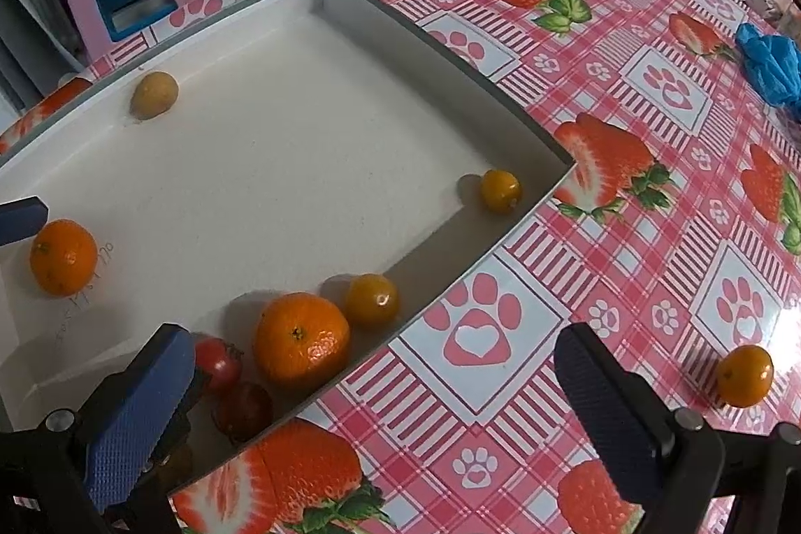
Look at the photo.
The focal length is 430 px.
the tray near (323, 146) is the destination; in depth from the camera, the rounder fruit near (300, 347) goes farther
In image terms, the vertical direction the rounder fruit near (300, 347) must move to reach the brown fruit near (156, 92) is up.
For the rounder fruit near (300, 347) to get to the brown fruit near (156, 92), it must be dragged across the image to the left.
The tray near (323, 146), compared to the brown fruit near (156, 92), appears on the right side in the image.
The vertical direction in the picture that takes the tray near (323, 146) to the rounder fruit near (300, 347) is down.
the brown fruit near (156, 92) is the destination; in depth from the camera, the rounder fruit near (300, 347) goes farther
